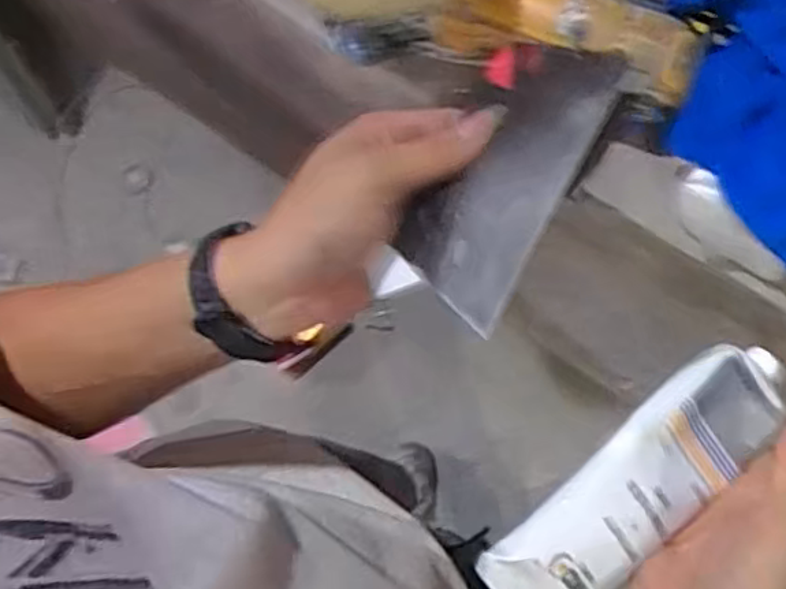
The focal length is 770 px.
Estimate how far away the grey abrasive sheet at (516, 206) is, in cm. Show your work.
Edges: (614, 56), (461, 321)
Real size ~ 13.8 cm
Apparent size = sqrt((614 - 461)**2 + (321 - 56)**2) = 306 px
Depth = focal length * real size / apparent size = 770 * 13.8 / 306 = 34.7 cm
